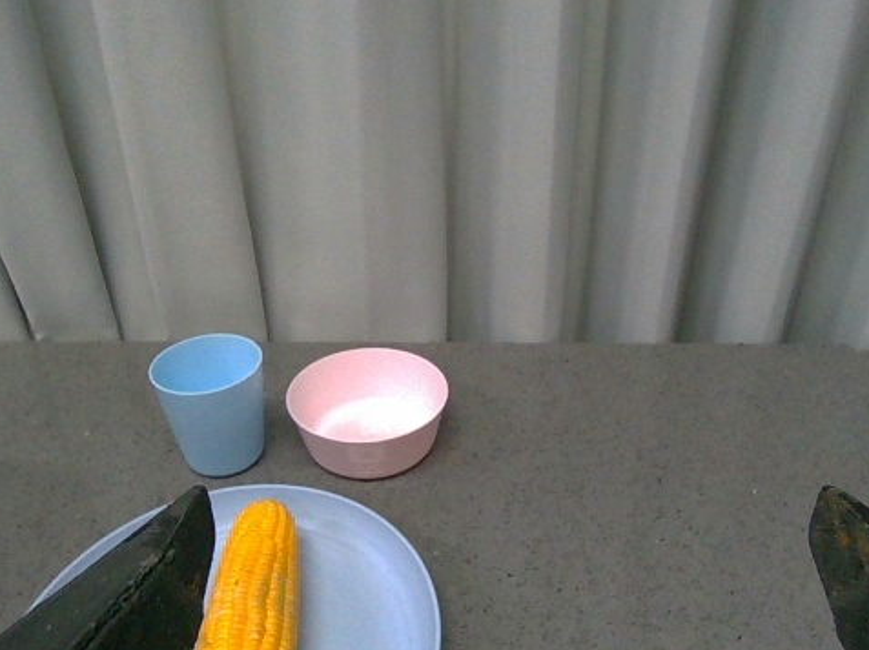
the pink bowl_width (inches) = 4.5
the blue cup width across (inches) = 2.7
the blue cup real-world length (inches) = 4.0
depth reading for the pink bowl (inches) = 23.2
